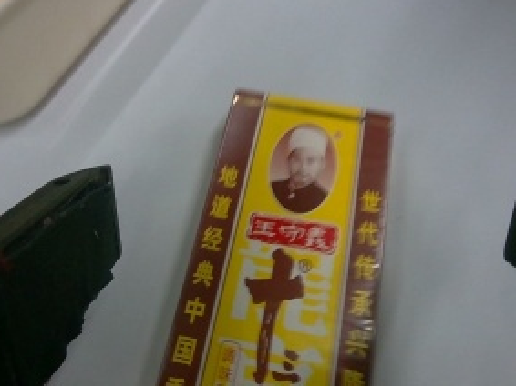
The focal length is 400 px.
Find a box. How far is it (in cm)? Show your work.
Pixel: (276, 326)
Opposite edges: (195, 237), (382, 258)
Size in the image = sqrt((382 - 195)^2 + (258 - 237)^2) = 188 px
Real size: about 5.8 cm
Depth = focal length * real size / size in the image = 400 * 5.8 / 188 = 12.3 cm
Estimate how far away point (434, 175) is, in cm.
16.0
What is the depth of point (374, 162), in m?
0.135
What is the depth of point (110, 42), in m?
0.185
